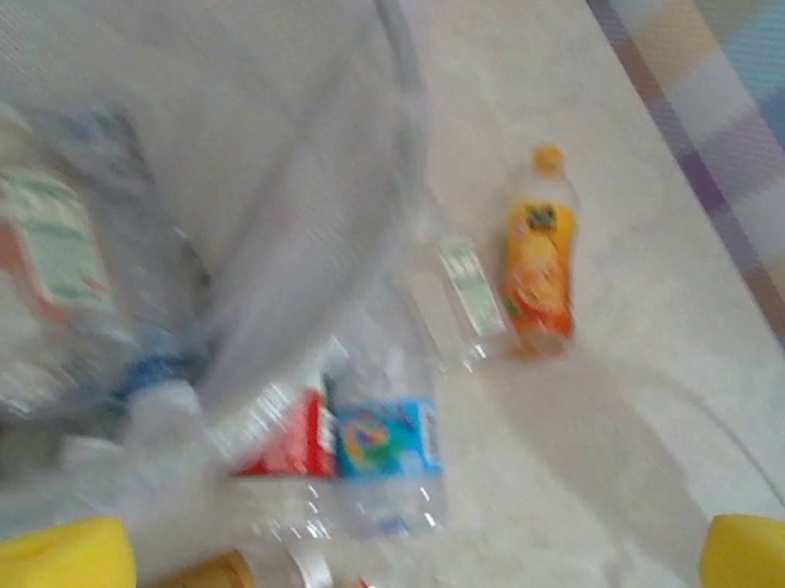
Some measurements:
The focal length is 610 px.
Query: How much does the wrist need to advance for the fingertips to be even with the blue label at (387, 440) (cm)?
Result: 24.3
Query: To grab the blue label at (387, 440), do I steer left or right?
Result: left
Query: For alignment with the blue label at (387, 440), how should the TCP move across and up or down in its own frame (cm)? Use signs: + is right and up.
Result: [-1.6, -16.4]
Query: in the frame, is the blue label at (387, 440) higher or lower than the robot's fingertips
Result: higher
